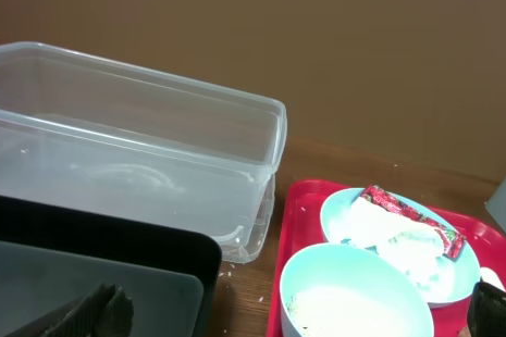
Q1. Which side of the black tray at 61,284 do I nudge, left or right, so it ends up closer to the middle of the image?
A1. left

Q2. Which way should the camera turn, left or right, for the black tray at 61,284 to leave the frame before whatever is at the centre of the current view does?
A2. right

